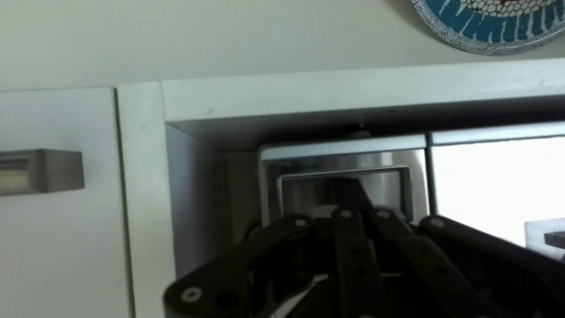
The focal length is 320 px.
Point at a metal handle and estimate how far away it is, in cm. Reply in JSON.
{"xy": [42, 172], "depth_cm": 11.5}
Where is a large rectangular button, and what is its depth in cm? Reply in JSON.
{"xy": [388, 187], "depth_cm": 16.6}
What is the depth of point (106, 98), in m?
0.144
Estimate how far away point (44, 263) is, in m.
0.140
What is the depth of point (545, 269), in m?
0.096
